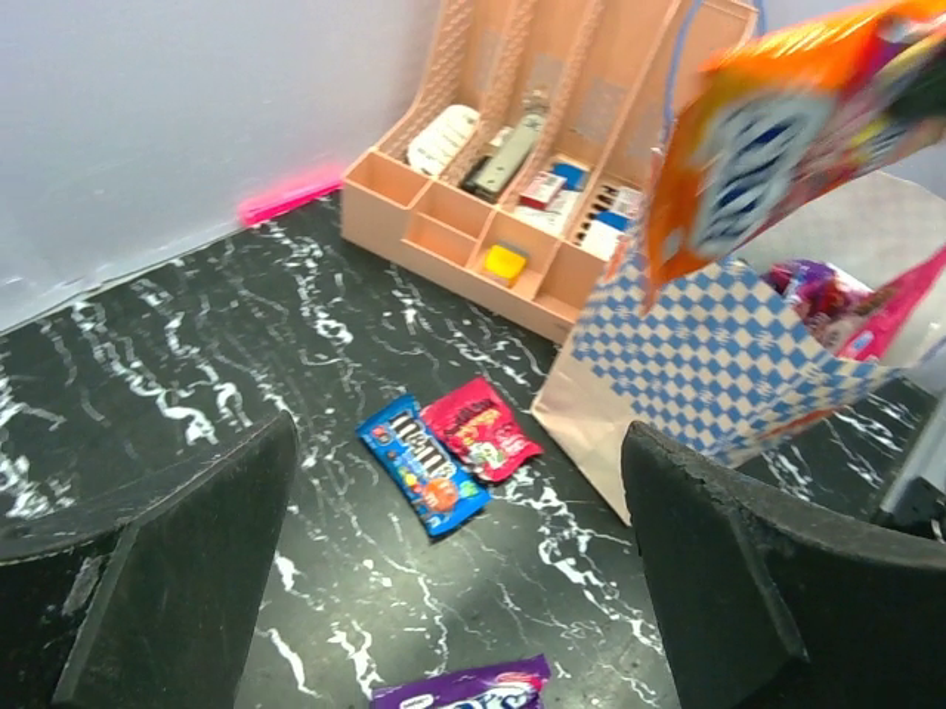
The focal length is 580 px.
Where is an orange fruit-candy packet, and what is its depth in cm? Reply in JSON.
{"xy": [787, 121], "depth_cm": 19.2}
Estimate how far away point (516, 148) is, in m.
0.785
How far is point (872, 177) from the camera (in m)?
0.510
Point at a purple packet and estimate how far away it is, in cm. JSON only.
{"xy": [507, 686], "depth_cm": 42.5}
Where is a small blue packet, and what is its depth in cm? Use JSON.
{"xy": [441, 491], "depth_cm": 52.7}
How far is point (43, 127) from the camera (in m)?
0.484
